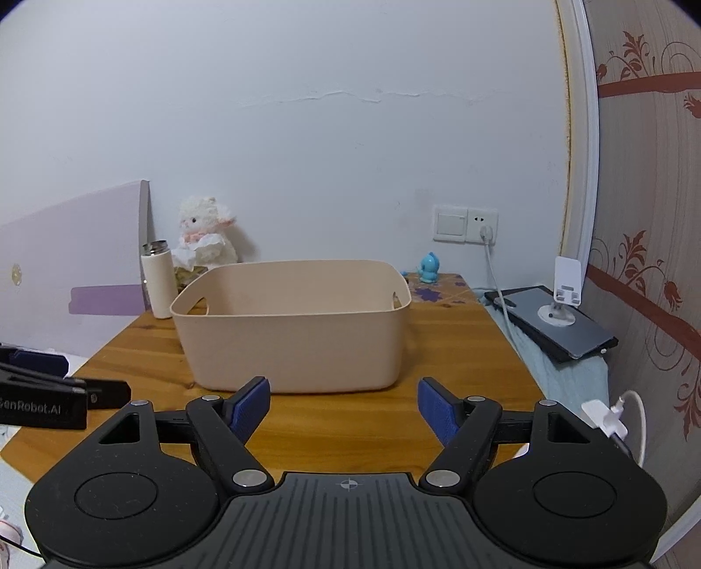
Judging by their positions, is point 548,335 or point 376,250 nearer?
point 548,335

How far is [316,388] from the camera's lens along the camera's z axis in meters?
0.381

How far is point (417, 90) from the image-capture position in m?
0.641

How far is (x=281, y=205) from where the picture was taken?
77.5 centimetres

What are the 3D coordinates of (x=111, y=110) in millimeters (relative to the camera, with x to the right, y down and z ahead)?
(-703, -589, 648)

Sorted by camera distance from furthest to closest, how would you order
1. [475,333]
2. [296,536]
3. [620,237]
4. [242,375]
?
[620,237]
[475,333]
[242,375]
[296,536]

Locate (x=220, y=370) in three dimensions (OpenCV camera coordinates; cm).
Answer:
(-15.1, 7.4, 36.4)

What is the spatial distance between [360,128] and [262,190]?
11.13 inches

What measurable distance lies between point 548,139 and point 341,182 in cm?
56.7

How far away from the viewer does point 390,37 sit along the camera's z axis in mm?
584

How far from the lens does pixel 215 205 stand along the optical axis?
0.709 meters

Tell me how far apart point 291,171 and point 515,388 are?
0.668 m

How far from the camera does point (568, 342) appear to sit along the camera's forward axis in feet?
1.838

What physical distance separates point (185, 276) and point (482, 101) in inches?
31.77

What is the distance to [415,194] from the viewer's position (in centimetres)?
75.2

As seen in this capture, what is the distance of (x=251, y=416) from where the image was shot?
0.108m

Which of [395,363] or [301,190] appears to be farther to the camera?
[301,190]

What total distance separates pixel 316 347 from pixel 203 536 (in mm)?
310

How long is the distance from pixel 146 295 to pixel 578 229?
1.207m

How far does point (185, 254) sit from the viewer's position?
25.49 inches

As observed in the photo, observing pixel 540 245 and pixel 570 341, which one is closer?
pixel 570 341

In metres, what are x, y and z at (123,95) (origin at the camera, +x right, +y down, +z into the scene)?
(-0.653, -0.620, 0.631)

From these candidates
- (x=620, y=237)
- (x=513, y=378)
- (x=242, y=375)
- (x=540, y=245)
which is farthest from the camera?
(x=540, y=245)
